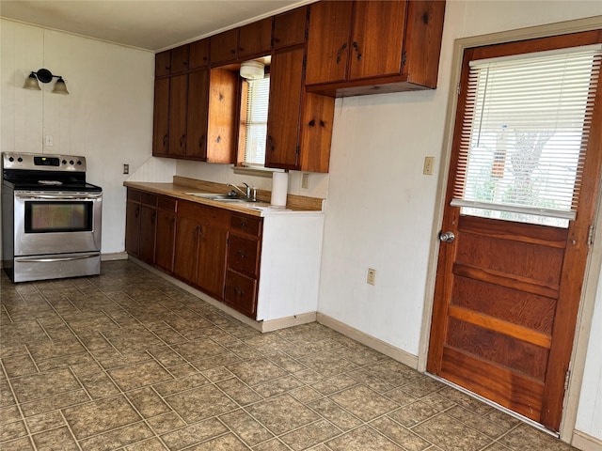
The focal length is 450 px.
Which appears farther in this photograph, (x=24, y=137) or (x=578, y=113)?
(x=24, y=137)

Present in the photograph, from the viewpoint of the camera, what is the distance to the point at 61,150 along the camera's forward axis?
4656 millimetres

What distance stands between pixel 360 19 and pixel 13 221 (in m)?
3.36

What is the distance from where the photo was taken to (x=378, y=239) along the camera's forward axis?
10.2 ft

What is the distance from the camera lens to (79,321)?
3.26m

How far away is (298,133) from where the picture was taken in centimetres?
331

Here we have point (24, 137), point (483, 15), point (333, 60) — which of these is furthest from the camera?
point (24, 137)

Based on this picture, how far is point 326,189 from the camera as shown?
11.5 feet

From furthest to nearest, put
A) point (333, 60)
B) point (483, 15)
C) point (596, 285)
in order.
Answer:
1. point (333, 60)
2. point (483, 15)
3. point (596, 285)

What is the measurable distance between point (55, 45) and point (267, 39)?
236cm

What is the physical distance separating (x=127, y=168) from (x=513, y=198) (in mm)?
4131

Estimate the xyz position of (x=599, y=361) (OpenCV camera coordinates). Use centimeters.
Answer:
(139, 63, 210)

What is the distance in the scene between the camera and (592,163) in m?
2.11

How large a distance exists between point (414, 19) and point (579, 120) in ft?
3.33

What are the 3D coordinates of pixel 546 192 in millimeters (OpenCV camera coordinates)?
(1230, -167, 2260)

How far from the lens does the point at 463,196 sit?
8.58ft

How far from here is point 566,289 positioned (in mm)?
2211

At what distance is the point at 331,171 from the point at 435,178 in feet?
3.06

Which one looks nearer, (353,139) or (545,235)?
(545,235)

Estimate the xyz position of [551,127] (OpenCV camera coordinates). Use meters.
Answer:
(1.25, -0.49, 2.25)

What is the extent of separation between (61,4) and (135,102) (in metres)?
1.46

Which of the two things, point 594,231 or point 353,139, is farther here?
point 353,139

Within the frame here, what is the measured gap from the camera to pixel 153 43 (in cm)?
477
